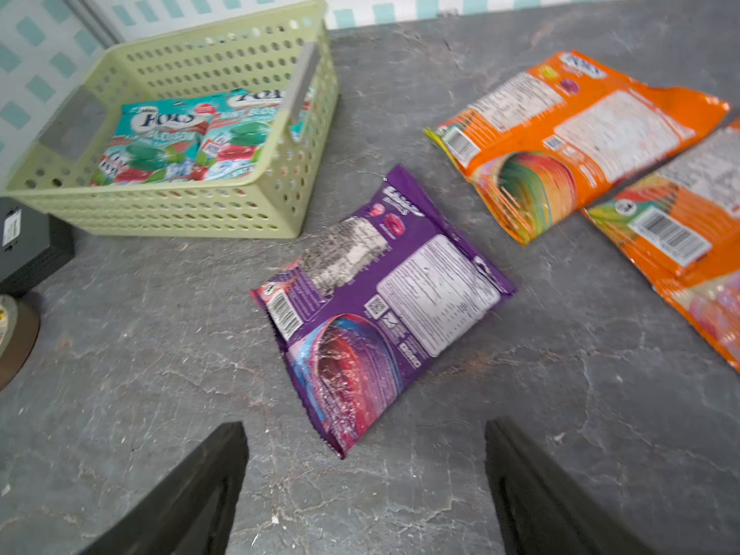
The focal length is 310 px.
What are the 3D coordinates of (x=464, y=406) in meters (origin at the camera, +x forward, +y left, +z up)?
(0.201, -0.060, -0.076)

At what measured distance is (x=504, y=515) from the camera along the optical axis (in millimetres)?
87

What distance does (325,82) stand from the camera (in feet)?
1.031

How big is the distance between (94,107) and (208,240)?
22.0 centimetres

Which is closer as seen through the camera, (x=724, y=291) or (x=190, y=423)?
(x=724, y=291)

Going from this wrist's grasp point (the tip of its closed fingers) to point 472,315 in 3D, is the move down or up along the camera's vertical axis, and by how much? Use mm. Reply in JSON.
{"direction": "up", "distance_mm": 25}

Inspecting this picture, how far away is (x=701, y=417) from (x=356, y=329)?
19.5 centimetres

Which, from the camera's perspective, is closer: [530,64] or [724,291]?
[724,291]

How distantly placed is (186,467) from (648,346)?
241 millimetres

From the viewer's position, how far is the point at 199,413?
23.8 centimetres

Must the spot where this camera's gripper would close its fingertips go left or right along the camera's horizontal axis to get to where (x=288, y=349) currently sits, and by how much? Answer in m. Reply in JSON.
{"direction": "left", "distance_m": 0.056}

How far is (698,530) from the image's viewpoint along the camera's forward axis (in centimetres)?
15.6

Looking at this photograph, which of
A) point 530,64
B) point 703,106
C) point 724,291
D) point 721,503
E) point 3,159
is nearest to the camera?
point 721,503

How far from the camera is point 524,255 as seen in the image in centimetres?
23.3

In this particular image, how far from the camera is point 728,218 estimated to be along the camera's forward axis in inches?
7.45

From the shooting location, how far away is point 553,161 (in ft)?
0.769

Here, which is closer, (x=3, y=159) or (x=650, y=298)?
(x=650, y=298)

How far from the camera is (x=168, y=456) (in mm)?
229

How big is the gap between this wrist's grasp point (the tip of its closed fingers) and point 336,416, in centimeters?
10.7

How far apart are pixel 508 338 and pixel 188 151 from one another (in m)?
0.366

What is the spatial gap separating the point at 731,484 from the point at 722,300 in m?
0.087

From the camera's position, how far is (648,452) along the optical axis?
0.171 metres

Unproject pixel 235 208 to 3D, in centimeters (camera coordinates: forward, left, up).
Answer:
(24.8, 10.9, 5.3)

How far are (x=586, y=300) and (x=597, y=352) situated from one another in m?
0.032

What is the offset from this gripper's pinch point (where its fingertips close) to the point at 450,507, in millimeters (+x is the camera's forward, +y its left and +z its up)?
(84, -47, -74)

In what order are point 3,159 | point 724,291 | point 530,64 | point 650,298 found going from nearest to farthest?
point 724,291 < point 650,298 < point 530,64 < point 3,159

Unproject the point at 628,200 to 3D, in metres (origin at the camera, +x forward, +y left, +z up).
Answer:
(0.214, -0.177, 0.050)
